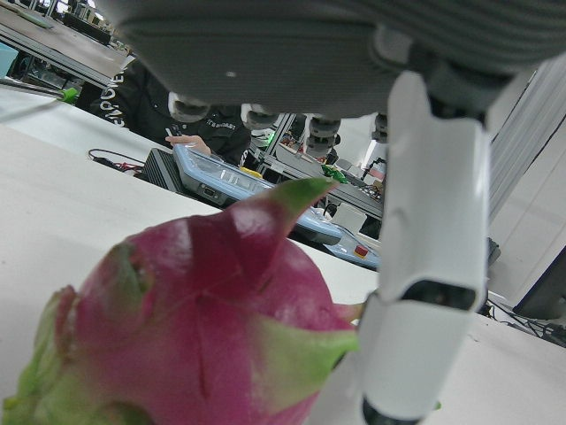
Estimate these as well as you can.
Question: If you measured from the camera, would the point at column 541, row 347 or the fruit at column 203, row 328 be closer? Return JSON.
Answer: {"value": "fruit at column 203, row 328"}

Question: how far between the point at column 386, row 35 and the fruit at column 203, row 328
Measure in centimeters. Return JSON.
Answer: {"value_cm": 9}

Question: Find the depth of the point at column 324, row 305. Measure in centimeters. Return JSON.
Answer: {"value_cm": 15}

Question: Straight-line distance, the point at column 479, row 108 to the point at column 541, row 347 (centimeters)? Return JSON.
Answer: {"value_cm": 86}

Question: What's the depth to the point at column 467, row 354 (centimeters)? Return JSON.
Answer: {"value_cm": 51}

